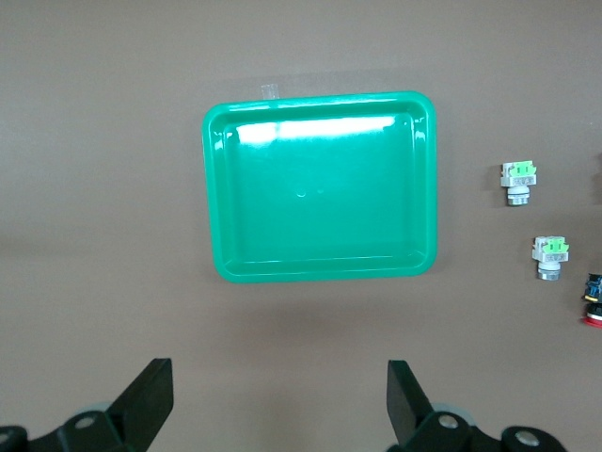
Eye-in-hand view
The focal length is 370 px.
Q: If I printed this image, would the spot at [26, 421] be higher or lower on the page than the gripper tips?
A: lower
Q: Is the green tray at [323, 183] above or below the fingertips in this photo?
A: above
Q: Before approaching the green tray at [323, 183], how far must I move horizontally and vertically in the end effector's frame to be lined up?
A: right: 3.9 cm; up: 9.9 cm
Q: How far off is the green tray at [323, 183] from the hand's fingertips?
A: 41.3 cm
